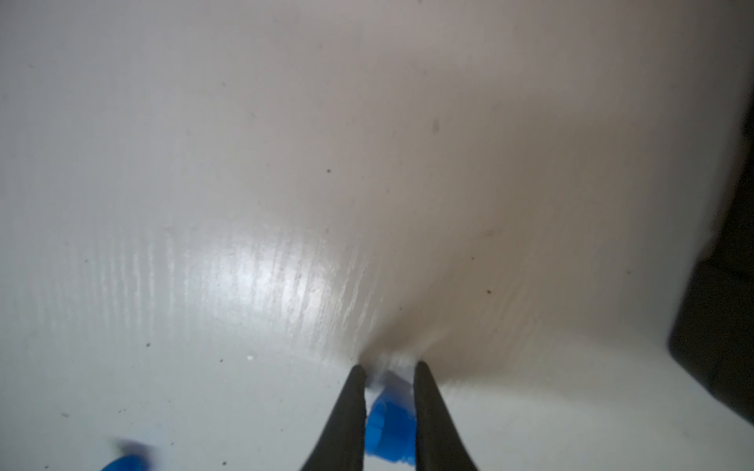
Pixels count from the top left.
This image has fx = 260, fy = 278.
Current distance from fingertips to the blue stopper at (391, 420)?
12 mm
